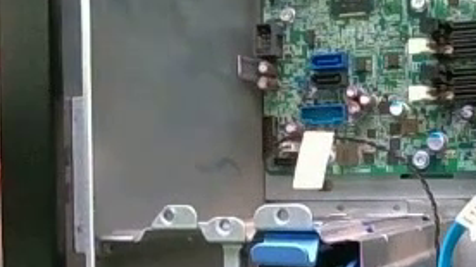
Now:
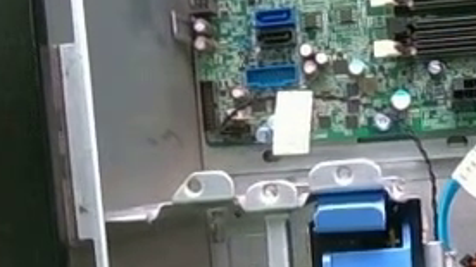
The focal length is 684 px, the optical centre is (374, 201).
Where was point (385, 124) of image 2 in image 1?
[422, 163]
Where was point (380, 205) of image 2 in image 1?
[310, 245]
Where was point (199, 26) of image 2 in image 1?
[262, 68]
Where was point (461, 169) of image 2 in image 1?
[465, 213]
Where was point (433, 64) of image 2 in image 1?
[466, 109]
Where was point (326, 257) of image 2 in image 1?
out of view
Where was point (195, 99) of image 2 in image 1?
[259, 131]
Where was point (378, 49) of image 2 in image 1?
[413, 93]
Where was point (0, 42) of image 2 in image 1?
[27, 95]
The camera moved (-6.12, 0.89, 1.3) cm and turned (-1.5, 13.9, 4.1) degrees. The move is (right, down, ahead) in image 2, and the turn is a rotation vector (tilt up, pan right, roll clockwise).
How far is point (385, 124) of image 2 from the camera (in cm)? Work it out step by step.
Same point in image 1: (422, 163)
Lens distortion: small
Without the rotation = (422, 163) rotated by (1.5, -13.9, -4.1) degrees = (251, 147)
Disparity in x = 251 − 385 = -134 px
Pixels from centre = 251 − 374 = -123 px
Depth = (focal length × move right − pixels from centre × move ahead) / disparity = (684 × (-6.12) − (-123) × 1.3) / (-134) = (-4186.08 − (-159.9)) / (-134) = -4026.18 / (-134) = 30.0 cm
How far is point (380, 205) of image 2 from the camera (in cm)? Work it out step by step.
Same point in image 1: (310, 245)
Lens distortion: small
Without the rotation = (310, 245) rotated by (1.5, -13.9, -4.1) degrees = (139, 240)
Disparity in x = 139 − 380 = -241 px
Pixels from centre = 139 − 374 = -235 px
Depth = (focal length × move right − pixels from centre × move ahead) / disparity = (684 × (-6.12) − (-235) × 1.3) / (-241) = (-4186.08 − (-305.5)) / (-241) = -3880.58 / (-241) = 16.1 cm
